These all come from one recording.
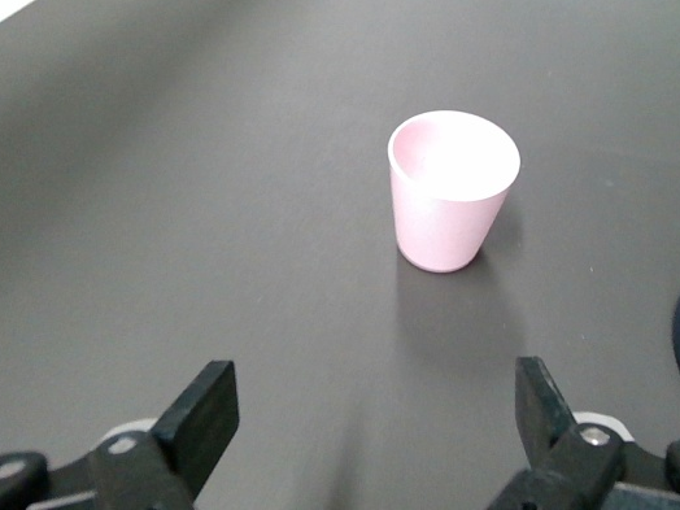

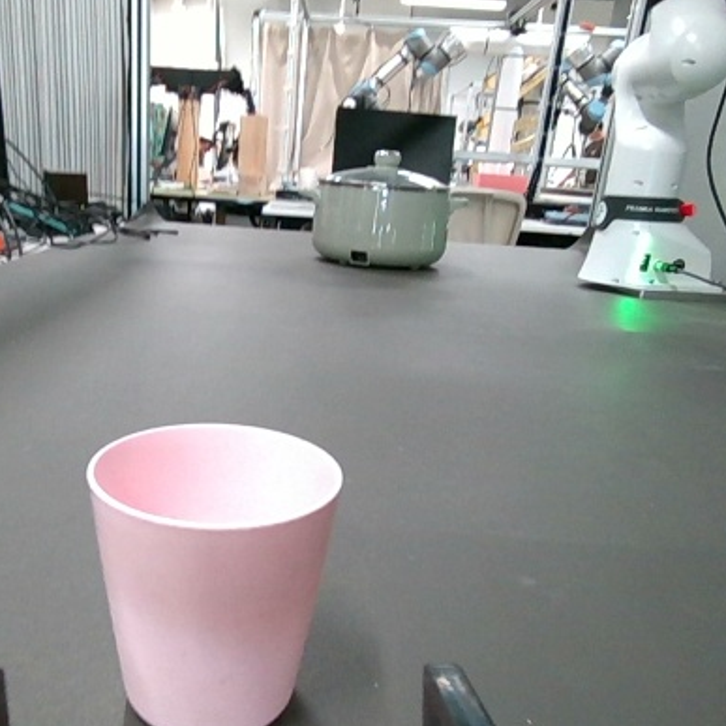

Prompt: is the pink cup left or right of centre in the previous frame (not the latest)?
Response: right

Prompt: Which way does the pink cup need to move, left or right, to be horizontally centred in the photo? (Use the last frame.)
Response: right

